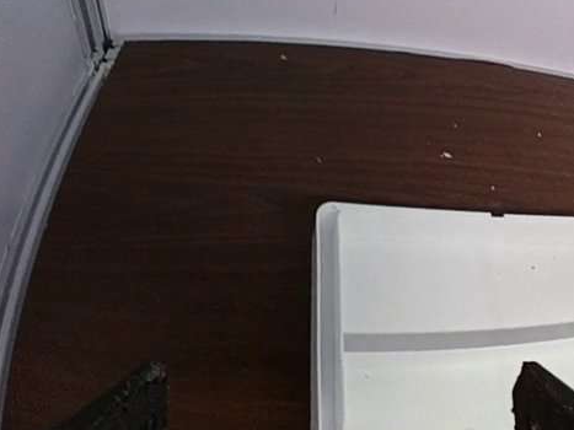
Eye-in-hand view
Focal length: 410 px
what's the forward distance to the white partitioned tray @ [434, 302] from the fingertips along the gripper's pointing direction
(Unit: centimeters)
16.4 cm from the fingertips.
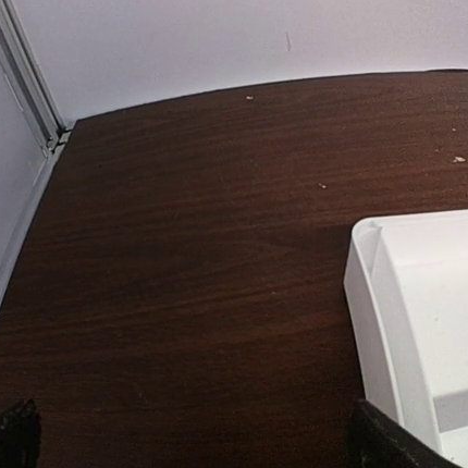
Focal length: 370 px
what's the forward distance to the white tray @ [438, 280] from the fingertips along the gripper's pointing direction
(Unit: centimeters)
8.5 cm from the fingertips.
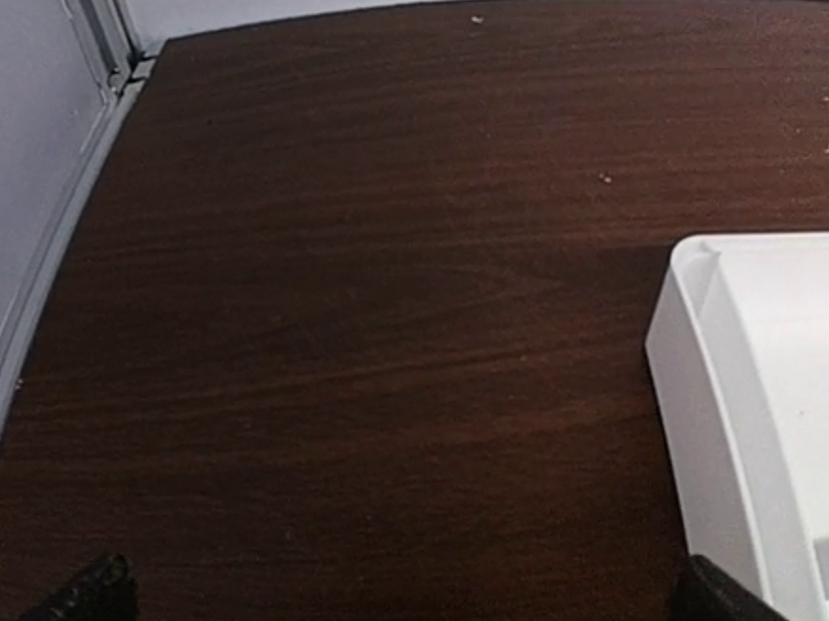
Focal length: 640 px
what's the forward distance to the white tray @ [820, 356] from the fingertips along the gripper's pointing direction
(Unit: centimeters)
8.9 cm from the fingertips.
